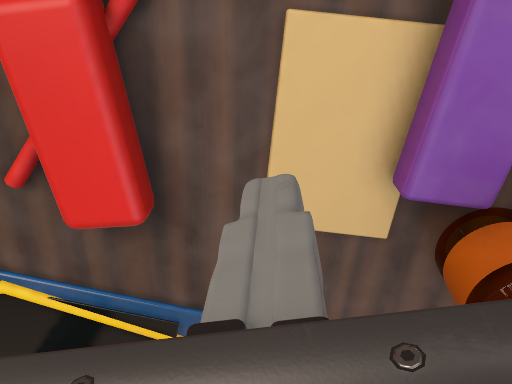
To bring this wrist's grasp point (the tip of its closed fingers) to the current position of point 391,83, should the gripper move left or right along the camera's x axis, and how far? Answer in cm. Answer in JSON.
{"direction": "right", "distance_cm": 11.5}

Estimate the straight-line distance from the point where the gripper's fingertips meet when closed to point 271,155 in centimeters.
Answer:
25.0

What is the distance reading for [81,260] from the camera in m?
0.488

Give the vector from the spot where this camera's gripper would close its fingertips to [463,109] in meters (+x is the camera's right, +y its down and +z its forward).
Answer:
(0.164, -0.071, 0.173)

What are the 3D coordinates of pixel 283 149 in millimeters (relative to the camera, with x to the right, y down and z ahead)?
(27, -42, 395)

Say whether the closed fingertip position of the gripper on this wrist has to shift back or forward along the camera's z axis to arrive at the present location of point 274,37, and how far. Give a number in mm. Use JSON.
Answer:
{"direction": "forward", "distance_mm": 200}

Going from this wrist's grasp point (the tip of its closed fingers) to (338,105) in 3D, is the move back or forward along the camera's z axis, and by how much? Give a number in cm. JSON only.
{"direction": "forward", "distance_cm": 21.8}

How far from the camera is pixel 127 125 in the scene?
1.216 feet

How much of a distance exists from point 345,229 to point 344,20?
21.2 centimetres

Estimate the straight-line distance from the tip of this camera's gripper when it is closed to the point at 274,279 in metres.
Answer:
0.061

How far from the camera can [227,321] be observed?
82mm

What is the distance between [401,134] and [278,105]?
0.398ft

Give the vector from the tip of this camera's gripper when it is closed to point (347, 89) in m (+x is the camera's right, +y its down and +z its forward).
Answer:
(0.077, -0.097, 0.211)

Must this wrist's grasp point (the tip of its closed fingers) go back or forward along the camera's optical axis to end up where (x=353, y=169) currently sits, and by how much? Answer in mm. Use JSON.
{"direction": "forward", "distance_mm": 247}

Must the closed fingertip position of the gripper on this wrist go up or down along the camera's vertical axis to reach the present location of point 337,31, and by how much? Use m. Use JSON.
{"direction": "up", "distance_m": 0.141}

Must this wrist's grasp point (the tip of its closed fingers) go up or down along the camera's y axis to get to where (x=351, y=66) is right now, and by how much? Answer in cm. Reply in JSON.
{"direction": "up", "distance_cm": 11.5}

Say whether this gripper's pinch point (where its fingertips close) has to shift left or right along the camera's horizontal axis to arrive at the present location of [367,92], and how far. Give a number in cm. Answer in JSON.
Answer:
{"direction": "right", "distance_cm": 9.5}

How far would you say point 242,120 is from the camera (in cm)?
39.0

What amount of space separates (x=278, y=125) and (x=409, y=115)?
0.403 feet

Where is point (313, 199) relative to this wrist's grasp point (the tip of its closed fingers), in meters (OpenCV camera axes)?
(0.054, 0.005, 0.267)
